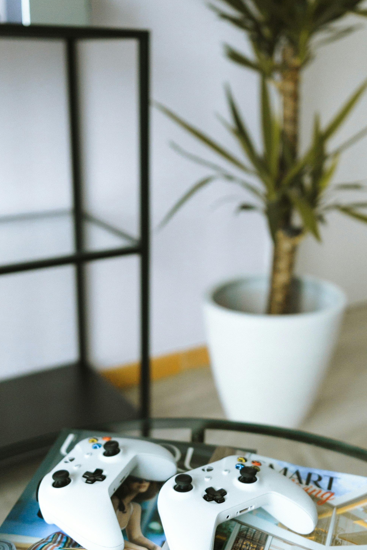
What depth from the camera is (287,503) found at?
2.59 ft

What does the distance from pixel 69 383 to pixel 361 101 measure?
148 centimetres

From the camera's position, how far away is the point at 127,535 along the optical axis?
0.76m

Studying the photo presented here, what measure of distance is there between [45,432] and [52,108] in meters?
0.82

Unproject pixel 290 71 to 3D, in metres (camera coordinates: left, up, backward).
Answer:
(-0.28, 0.53, -1.67)

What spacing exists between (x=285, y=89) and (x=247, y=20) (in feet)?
0.67

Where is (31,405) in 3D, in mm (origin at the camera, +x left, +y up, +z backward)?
(387, -333, -1651)

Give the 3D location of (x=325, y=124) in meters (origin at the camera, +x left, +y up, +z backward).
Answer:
(-0.50, 0.53, -2.28)

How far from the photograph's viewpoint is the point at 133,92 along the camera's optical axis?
1.79 meters

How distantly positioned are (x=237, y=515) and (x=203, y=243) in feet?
4.39

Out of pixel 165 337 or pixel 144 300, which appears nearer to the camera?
pixel 144 300

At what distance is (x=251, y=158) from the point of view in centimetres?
167

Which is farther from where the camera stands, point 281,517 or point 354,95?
point 354,95

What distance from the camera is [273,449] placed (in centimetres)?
99

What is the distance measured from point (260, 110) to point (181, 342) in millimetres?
779

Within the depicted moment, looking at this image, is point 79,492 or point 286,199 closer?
point 79,492

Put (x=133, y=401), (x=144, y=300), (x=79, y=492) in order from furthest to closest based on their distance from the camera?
(x=133, y=401), (x=144, y=300), (x=79, y=492)

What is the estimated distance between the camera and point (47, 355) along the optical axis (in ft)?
6.15

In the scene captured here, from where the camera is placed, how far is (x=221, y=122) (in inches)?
74.2

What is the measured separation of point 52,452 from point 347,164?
71.2 inches

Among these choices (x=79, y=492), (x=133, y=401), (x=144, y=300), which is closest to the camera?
(x=79, y=492)

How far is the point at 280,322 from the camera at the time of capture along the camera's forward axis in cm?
161

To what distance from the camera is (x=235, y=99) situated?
6.54ft
